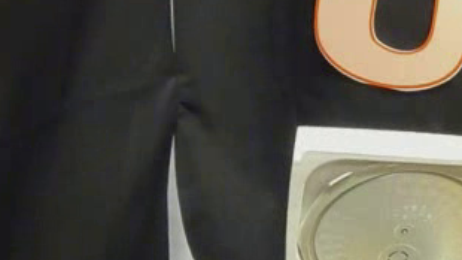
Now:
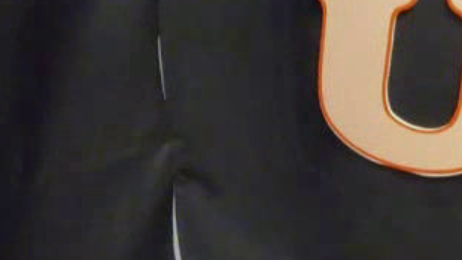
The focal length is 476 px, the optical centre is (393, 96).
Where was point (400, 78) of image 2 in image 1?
[384, 10]
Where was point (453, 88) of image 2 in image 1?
[427, 17]
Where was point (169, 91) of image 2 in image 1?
[178, 31]
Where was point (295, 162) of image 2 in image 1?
[288, 90]
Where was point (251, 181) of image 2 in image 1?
[247, 110]
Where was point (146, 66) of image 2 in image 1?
[161, 8]
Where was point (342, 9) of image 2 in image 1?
out of view
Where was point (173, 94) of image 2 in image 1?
[182, 34]
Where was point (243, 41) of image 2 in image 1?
out of view
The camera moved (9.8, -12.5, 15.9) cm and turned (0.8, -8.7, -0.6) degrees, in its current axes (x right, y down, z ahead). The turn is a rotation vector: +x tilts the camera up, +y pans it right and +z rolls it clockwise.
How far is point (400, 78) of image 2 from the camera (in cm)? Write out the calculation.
Match in image 1: (384, 10)
Lens distortion: too large to triangulate
Depth by eye ≈ 64.3 cm
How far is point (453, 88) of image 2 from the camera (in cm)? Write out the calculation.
Match in image 1: (427, 17)
Lens distortion: too large to triangulate
Depth by eye ≈ 62.1 cm
